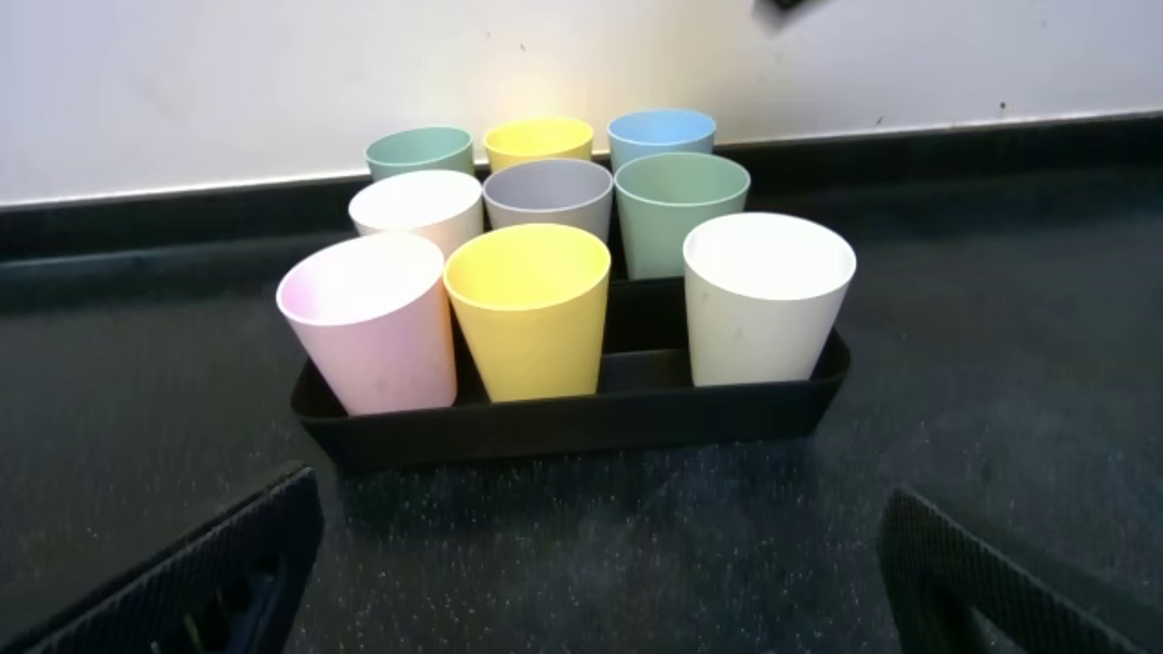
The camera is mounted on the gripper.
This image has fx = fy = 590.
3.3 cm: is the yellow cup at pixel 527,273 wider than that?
yes
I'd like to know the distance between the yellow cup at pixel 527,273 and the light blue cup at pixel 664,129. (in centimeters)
20.3 cm
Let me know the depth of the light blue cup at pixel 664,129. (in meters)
0.438 m
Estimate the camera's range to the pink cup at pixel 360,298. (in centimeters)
29.8 cm
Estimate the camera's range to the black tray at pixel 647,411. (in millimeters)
269 mm
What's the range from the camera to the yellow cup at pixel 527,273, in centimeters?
30.2 cm
